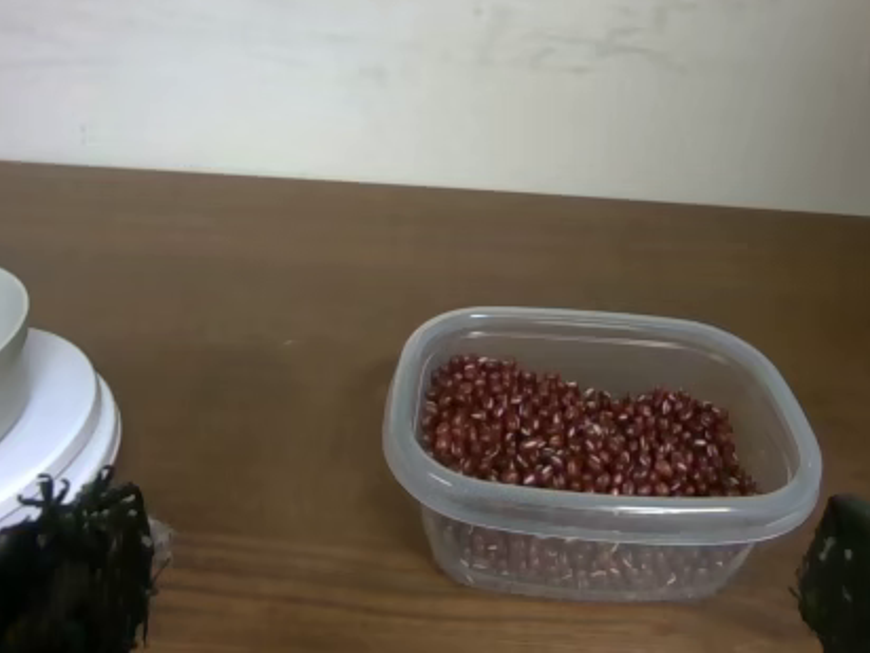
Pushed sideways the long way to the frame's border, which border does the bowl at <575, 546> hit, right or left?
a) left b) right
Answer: a)
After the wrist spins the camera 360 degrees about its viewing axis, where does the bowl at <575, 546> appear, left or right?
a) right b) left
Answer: a)
